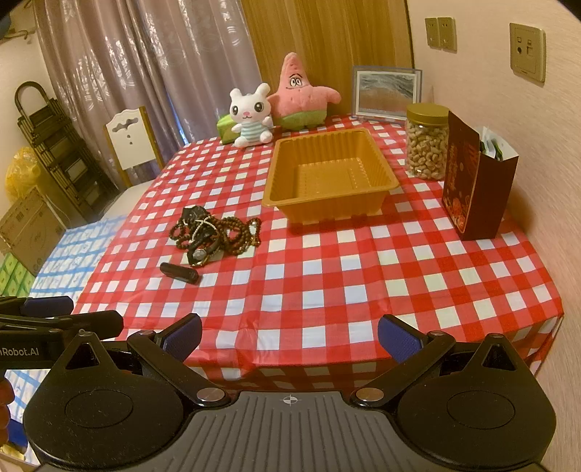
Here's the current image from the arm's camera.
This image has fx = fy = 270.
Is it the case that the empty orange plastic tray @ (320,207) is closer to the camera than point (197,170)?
yep
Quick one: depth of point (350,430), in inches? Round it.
2
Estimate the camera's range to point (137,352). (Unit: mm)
72
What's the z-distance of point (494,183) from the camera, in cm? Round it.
27
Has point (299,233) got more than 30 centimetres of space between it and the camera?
yep
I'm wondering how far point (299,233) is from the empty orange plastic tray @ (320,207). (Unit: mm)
54
